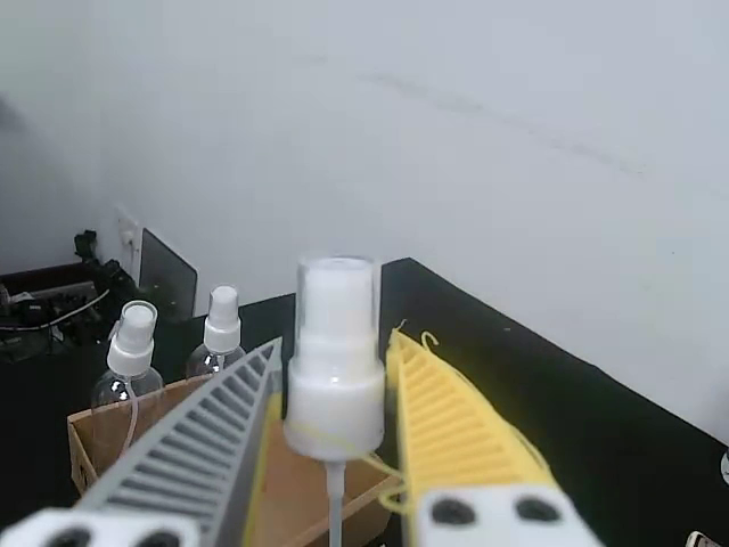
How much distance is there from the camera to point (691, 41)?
500 millimetres

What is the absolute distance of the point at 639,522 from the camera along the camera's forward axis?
45.4 cm

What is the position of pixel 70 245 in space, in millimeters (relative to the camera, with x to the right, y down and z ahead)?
(-852, -62, 1583)

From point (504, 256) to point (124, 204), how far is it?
3.660ft

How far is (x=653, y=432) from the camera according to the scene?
570 mm

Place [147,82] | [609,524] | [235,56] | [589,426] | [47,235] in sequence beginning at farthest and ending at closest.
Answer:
1. [47,235]
2. [147,82]
3. [235,56]
4. [589,426]
5. [609,524]

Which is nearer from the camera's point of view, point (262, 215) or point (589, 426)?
point (589, 426)

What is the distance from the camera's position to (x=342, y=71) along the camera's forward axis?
0.794 metres

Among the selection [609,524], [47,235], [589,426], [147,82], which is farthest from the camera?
[47,235]

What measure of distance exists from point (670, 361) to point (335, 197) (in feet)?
1.718

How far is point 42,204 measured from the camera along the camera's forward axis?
1.496 metres

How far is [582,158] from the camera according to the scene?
1.934 feet

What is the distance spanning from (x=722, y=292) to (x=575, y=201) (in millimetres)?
173

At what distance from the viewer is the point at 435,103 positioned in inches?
27.59

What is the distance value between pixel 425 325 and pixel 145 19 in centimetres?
94.4

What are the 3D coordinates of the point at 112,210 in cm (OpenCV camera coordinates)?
(-67.4, -15.7, 147.2)

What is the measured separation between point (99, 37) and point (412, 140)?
990 mm

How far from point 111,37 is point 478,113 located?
101.6 centimetres

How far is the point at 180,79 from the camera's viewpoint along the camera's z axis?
1096 mm

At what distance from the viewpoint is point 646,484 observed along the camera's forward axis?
498mm

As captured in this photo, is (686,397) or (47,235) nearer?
(686,397)

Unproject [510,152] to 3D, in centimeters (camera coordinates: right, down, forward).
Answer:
(19.8, -14.1, 64.4)

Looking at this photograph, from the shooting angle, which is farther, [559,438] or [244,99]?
[244,99]
